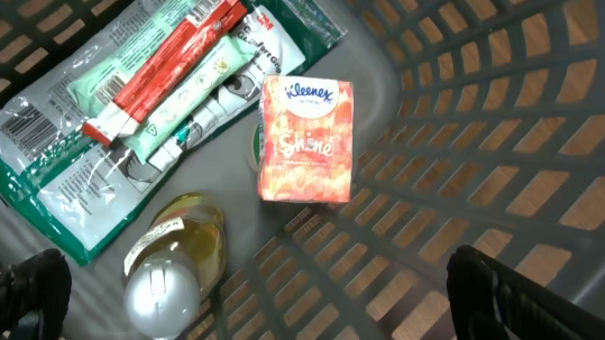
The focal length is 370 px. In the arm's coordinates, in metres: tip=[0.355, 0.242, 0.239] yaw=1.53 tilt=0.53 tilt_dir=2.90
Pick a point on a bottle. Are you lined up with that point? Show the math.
Bottle: pixel (174, 263)
Spot straight below the gripper: (227, 195)
Error right in the image ≈ -0.027 m
Error up in the image ≈ -0.015 m
Image right, in the arm's axes = (cos(yaw), sin(yaw)) = (cos(1.53), sin(1.53)) = (0.041, 0.999)
Image up, in the arm's axes = (-sin(yaw), cos(yaw)) = (-0.999, 0.041)
Move = error right · image right + error up · image up = -0.027 · (0.041, 0.999) + (-0.015) · (-0.999, 0.041) = (0.014, -0.028) m
New position = tip + move = (0.355, 0.242) + (0.014, -0.028) = (0.369, 0.214) m
Distance to move = √(0.014² + (-0.028)²) = 0.031 m
Lined up (within 0.02 m)? 0.031 ≥ 0.02, so no
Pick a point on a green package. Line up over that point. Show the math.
Green package: pixel (94, 89)
Spot straight below the gripper: (227, 195)
Error right in the image ≈ -0.101 m
Error up in the image ≈ 0.081 m
Image right, in the arm's axes = (cos(yaw), sin(yaw)) = (cos(1.53), sin(1.53)) = (0.041, 0.999)
Image up, in the arm's axes = (-sin(yaw), cos(yaw)) = (-0.999, 0.041)
Move = error right · image right + error up · image up = -0.101 · (0.041, 0.999) + 0.081 · (-0.999, 0.041) = (-0.085, -0.098) m
New position = tip + move = (0.355, 0.242) + (-0.085, -0.098) = (0.270, 0.144) m
Distance to move = √((-0.085)² + (-0.098)²) = 0.130 m
Already lined up (within 0.02 m)? 0.130 ≥ 0.02, so no
